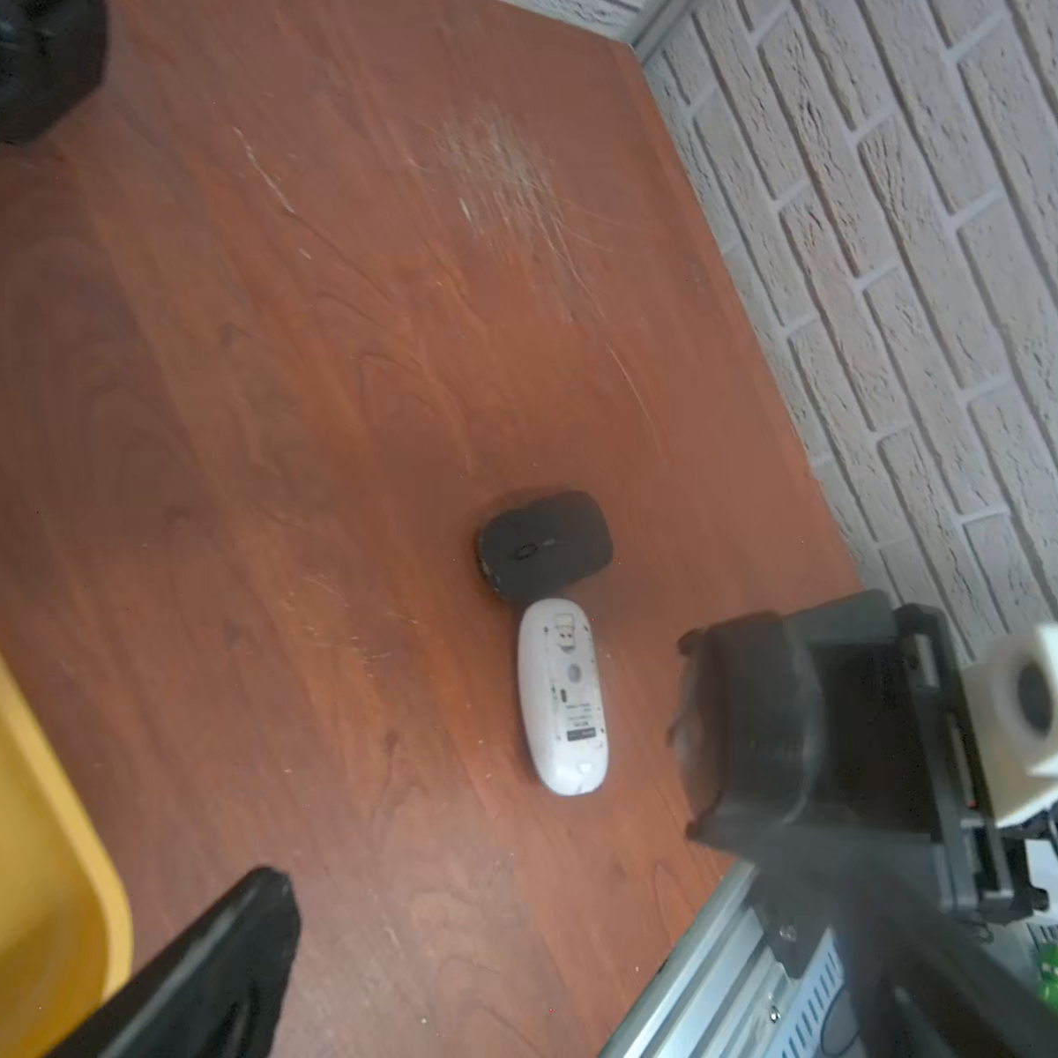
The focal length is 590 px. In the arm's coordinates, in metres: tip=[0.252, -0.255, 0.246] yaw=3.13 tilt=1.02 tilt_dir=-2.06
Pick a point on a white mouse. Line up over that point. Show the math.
White mouse: pixel (558, 648)
Going straight down, the gripper lands at: (262, 831)
Offset right in the image ~ 0.147 m
Offset up in the image ~ 0.095 m
Image right, in the arm's axes = (cos(yaw), sin(yaw)) = (cos(3.13), sin(3.13)) = (-1.000, 0.012)
Image up, in the arm's axes = (-sin(yaw), cos(yaw)) = (-0.012, -1.000)
Move = offset right * image right + offset up * image up = 0.147 * (-1.000, 0.012) + 0.095 * (-0.012, -1.000) = (-0.148, -0.093) m
Goal = tip + move = (0.252, -0.255) + (-0.148, -0.093) = (0.104, -0.348) m
Length of the move = sqrt((-0.148)**2 + (-0.093)**2) = 0.175 m
Lined up already (within 0.02 m)? 0.175 >= 0.02, so no
